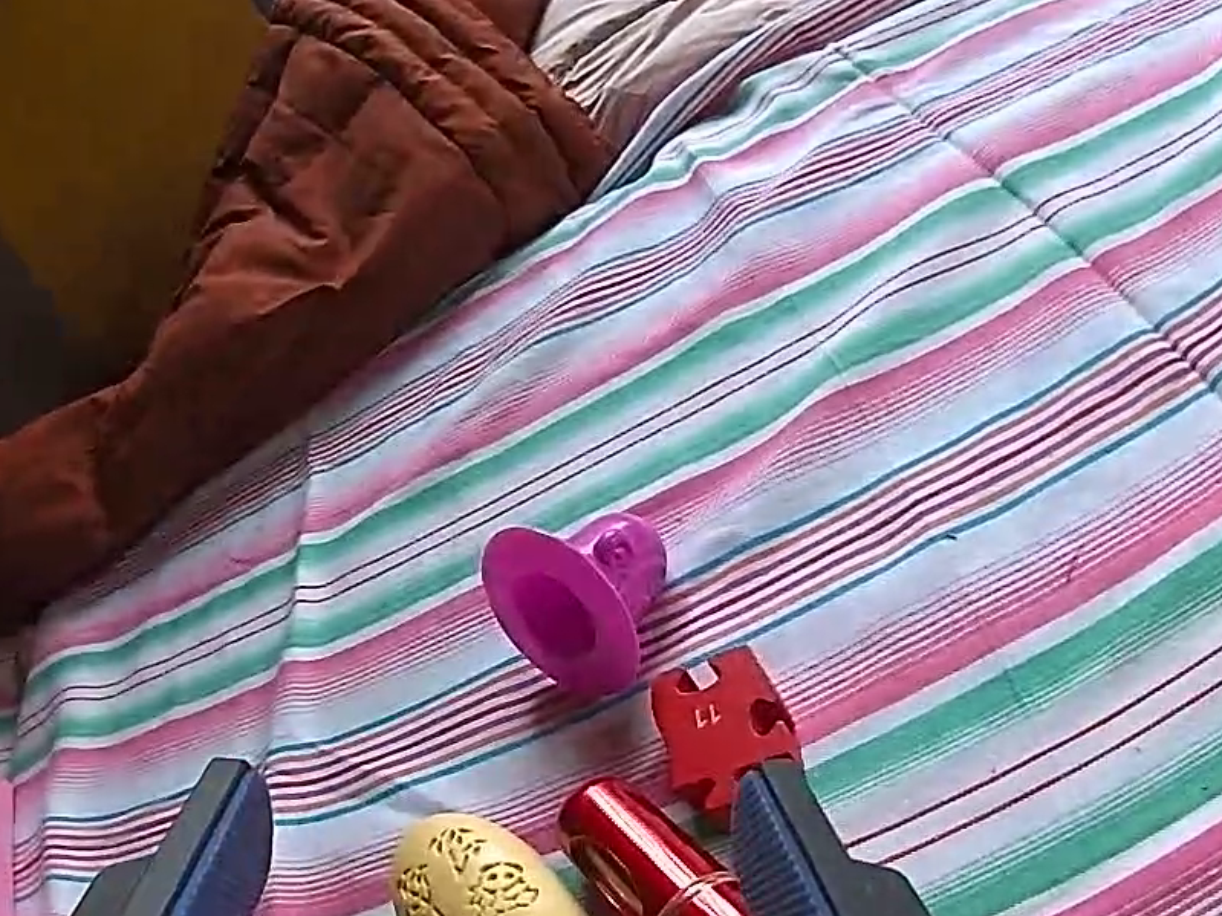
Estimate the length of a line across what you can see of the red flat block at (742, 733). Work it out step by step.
Real size ≈ 3.4 cm
Opposite edges: (666, 758), (793, 717)
Size in the image = √((793 - 666)² + (758 - 717)²) = 133 px
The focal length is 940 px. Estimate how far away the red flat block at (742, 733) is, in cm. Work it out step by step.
Distance = focal length × real size / size in the image = 940 × 3.4 / 133 = 24.0 cm
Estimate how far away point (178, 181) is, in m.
0.90
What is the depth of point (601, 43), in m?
0.54
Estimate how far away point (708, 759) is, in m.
0.22
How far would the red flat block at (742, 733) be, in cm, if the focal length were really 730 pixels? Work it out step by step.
Distance = focal length × real size / size in the image = 730 × 3.4 / 133 = 18.7 cm
